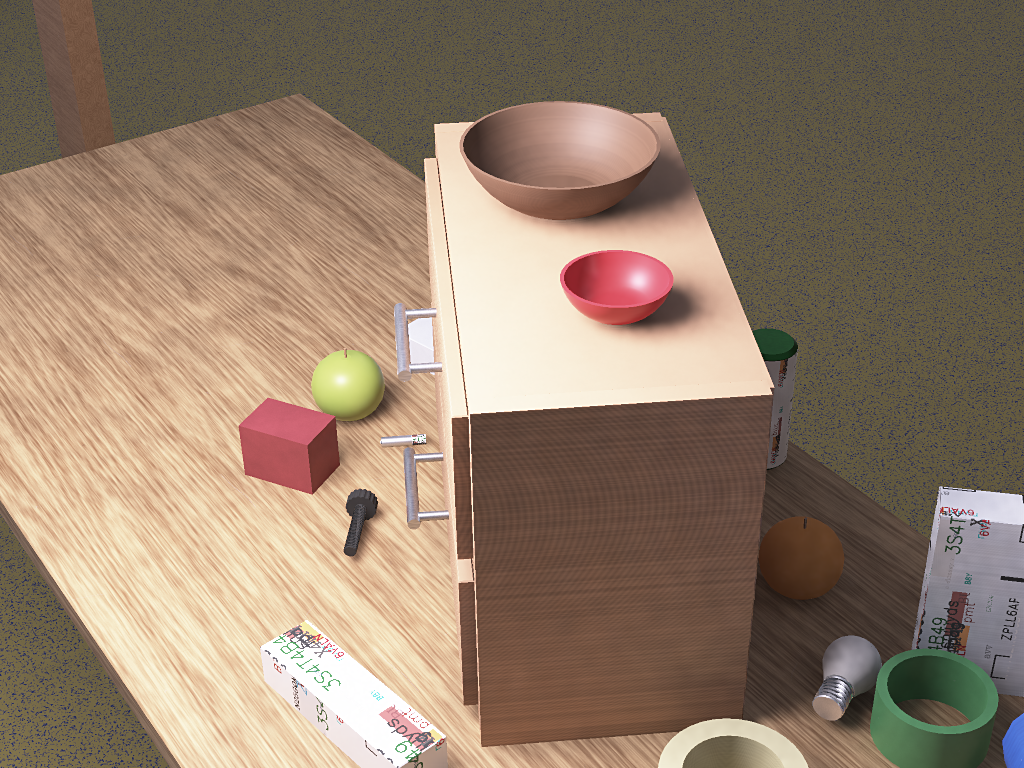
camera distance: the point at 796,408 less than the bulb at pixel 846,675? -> no
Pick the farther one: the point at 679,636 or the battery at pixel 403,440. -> the battery at pixel 403,440
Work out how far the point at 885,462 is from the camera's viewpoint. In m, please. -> 3.09 m
